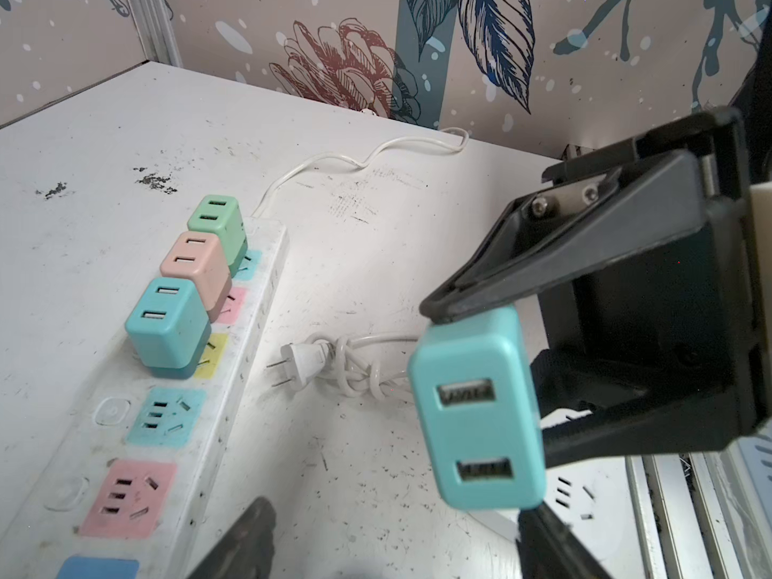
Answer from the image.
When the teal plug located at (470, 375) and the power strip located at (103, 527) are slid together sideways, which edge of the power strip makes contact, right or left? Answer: right
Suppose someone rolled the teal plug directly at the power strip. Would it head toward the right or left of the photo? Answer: left
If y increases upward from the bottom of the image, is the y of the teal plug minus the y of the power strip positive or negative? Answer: positive
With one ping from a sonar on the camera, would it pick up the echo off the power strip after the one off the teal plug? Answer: yes
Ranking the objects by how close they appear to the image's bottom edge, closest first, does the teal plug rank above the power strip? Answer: no
